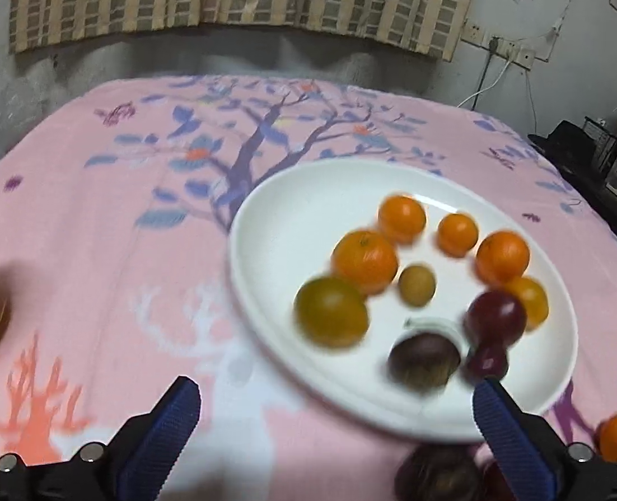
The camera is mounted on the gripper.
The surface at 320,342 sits 17.7 centimetres from the camera.
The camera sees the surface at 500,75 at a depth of 103.2 centimetres.
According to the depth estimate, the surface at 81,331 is 17.1 centimetres from the camera.
